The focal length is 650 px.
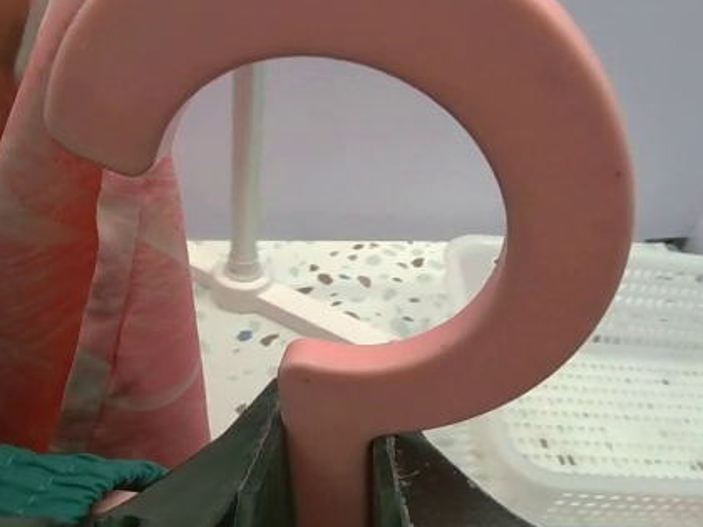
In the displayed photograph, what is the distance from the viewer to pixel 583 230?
0.274ft

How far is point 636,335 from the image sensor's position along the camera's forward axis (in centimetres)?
63.7

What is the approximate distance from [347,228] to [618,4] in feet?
1.218

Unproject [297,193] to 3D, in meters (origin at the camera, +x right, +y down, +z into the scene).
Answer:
(-0.059, -0.077, 0.727)

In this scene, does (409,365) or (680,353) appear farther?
(680,353)

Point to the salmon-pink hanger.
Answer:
(569,226)

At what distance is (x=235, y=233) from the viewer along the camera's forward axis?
58.9cm

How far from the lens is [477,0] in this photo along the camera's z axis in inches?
2.76

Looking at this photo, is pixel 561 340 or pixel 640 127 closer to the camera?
pixel 561 340

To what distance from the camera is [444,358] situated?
99mm

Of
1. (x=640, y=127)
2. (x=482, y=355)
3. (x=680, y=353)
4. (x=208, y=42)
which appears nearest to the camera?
(x=208, y=42)

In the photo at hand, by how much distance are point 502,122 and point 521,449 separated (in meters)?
0.482

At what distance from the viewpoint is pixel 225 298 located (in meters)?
0.608

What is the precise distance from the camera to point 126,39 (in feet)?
0.255

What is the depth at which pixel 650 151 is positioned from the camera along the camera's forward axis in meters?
0.782

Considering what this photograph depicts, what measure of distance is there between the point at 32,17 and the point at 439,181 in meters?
0.621

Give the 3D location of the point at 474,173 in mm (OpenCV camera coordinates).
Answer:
(142, -103, 754)
